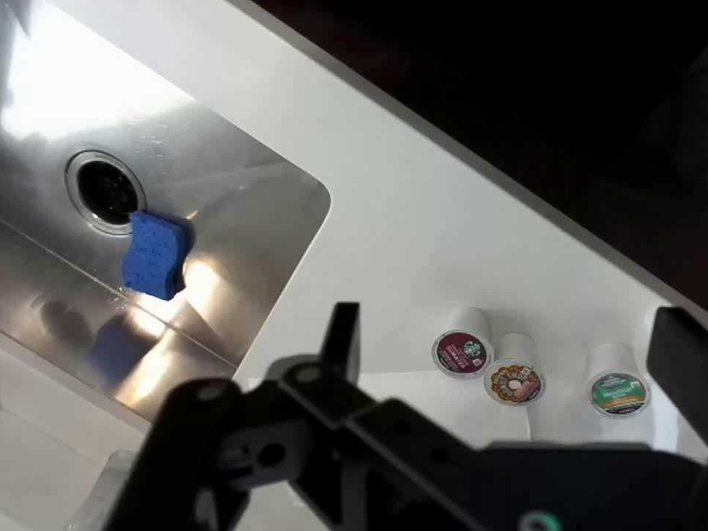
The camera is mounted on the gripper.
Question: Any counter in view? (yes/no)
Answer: yes

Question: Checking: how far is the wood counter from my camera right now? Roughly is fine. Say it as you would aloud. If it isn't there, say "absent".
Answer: absent

